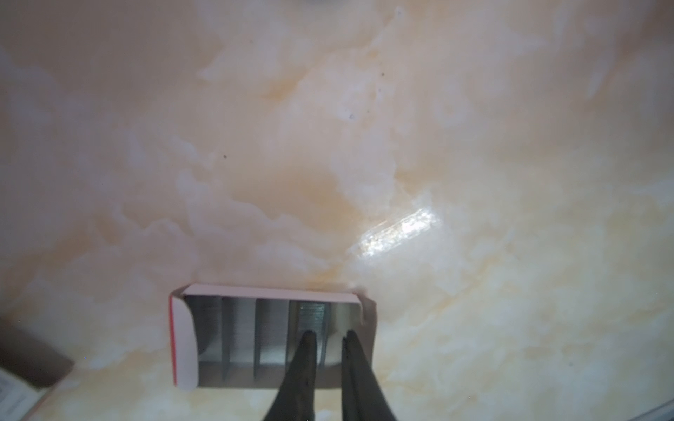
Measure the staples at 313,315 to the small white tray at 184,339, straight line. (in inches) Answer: roughly 1.9 in
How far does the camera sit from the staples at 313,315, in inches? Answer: roughly 3.9 in
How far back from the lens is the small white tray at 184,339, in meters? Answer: roughly 0.089 m
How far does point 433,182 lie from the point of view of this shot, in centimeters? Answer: roughly 9.6 cm
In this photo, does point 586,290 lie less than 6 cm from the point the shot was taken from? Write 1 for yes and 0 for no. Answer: 0
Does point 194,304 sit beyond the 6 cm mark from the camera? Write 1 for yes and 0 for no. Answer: 1
